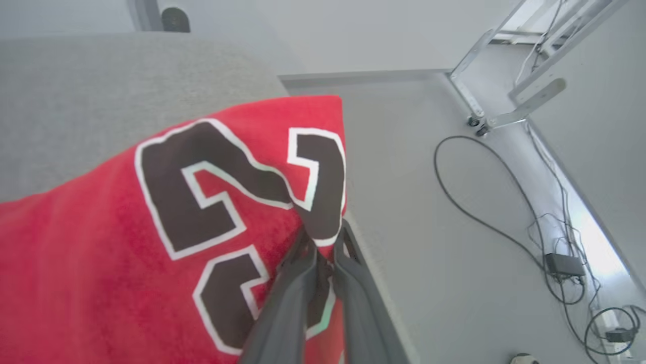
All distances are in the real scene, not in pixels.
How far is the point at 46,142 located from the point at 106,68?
91 mm

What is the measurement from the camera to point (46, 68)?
205 millimetres

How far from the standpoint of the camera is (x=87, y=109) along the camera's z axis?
196mm

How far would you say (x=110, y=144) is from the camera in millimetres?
187

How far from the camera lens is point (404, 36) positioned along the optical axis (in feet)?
2.401

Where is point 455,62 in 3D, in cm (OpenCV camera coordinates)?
(52.7, -46.7, 96.9)

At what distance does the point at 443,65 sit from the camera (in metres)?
0.949

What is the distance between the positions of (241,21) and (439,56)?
718 mm

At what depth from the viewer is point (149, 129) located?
20.4cm

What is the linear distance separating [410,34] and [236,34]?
507 mm

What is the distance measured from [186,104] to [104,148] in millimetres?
75

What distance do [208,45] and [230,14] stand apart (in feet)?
0.856

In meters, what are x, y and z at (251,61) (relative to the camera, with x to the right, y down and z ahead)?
(-0.087, -0.146, 0.304)

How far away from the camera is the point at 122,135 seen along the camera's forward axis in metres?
0.194

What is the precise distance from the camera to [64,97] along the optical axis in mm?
195

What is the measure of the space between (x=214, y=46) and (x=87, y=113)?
0.513 feet

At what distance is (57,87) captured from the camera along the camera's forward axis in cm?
19.8

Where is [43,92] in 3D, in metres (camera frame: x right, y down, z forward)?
(-0.229, -0.073, 0.192)
